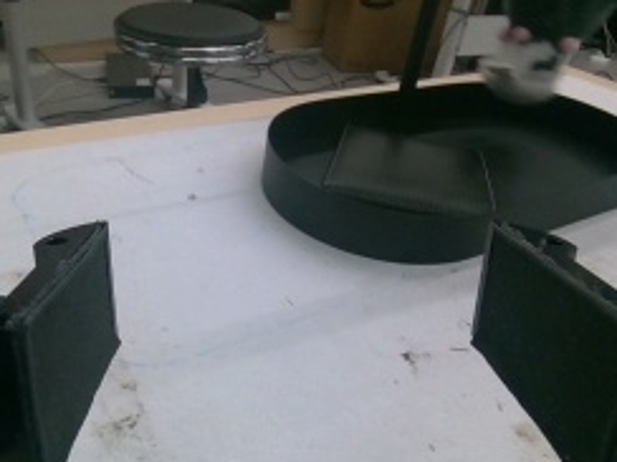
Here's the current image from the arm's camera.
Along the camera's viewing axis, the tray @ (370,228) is 28.3 centimeters out.
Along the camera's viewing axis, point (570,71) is 73.2 centimeters out.
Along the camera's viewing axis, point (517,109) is 48.9 centimeters out.
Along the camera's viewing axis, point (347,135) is 39.2 centimeters out.
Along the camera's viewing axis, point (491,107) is 48.8 centimeters out.
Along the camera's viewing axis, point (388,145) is 38.4 centimeters out.
